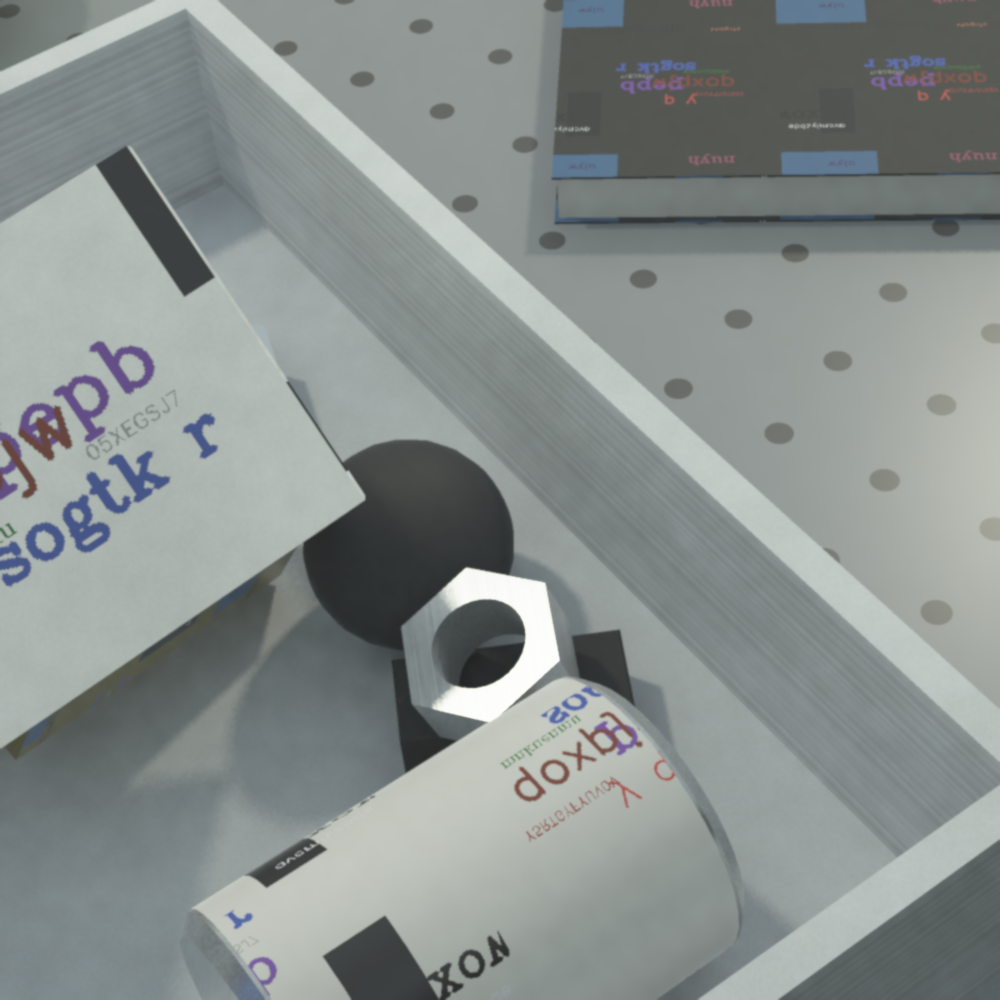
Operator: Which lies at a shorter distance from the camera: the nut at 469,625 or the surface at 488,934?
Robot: The surface at 488,934.
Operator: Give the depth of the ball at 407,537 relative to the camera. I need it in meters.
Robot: 0.548 m.
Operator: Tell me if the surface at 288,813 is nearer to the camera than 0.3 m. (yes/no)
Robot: No.
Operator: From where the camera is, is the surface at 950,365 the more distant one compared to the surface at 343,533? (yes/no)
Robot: Yes.
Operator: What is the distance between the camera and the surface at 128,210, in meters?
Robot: 0.494 m.
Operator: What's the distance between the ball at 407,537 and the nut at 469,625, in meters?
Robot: 0.027 m.
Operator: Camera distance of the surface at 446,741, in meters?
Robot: 0.547 m.
